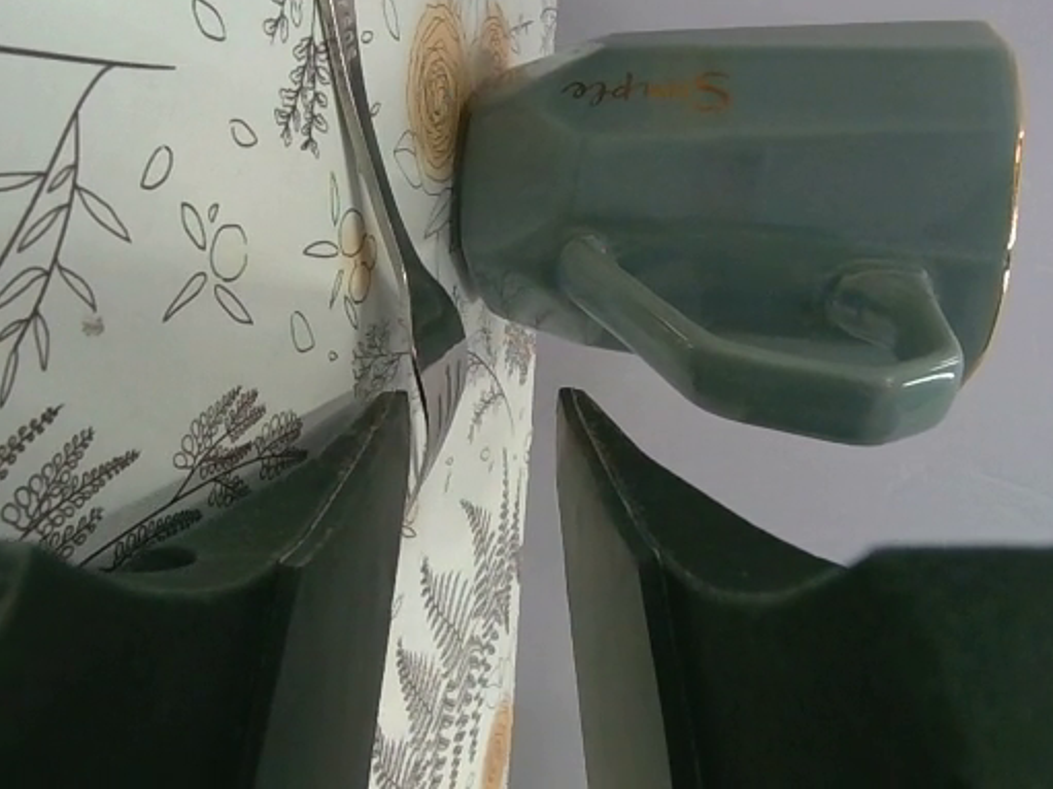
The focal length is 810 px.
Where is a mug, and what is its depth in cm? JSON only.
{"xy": [771, 211], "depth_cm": 15.6}
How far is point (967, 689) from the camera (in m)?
0.031
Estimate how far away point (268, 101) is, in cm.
11.3
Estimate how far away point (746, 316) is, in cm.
16.1
